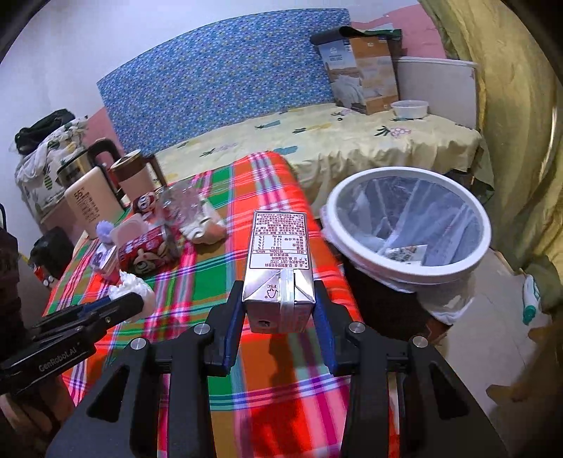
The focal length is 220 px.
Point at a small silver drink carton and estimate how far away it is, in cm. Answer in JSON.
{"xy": [278, 290], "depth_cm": 10.3}
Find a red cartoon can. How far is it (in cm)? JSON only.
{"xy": [145, 253], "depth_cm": 24.3}
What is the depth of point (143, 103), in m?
1.126
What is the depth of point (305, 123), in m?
1.034
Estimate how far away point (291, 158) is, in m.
0.670
